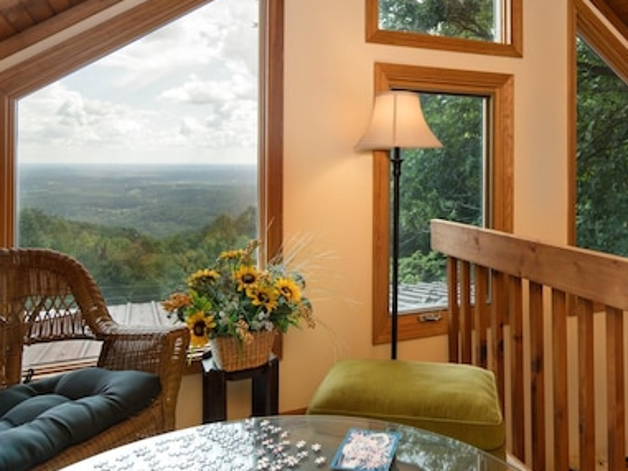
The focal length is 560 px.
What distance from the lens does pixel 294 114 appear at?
8.89 feet

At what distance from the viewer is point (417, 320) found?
9.68 feet

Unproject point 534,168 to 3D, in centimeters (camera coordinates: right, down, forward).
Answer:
(126, -38, 311)

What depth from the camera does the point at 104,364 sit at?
215cm

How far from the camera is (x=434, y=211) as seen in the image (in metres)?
3.01

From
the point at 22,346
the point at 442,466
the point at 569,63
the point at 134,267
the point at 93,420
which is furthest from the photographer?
the point at 569,63

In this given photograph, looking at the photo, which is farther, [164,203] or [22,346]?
[164,203]

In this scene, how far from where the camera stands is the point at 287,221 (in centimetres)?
272

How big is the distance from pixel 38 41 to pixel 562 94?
8.59 ft

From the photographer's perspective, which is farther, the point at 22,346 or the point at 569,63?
the point at 569,63

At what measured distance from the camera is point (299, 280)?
96.0 inches

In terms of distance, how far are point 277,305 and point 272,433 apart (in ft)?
2.53

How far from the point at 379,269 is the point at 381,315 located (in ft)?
0.78

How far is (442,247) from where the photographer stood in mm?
2737

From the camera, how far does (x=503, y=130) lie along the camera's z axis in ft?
10.0

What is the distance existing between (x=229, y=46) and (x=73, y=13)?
630mm

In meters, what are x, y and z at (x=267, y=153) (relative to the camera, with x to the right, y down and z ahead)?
(-0.20, -0.37, 2.68)

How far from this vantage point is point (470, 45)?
3.01 m

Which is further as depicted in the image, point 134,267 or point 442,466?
point 134,267

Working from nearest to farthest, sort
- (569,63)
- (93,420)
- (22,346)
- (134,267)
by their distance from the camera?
(93,420), (22,346), (134,267), (569,63)

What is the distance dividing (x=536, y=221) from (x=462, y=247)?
0.84m

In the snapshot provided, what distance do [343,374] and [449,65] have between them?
1801 mm

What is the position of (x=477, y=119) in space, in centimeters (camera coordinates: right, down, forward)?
(91, -65, 309)
